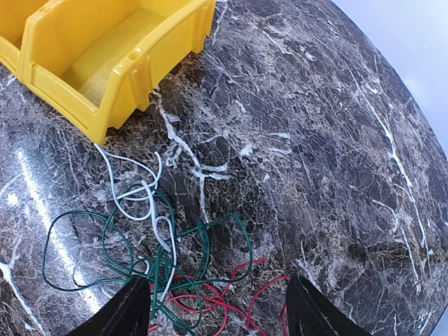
- the yellow bin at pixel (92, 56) lateral offset from jaws: Left 13.7 centimeters.
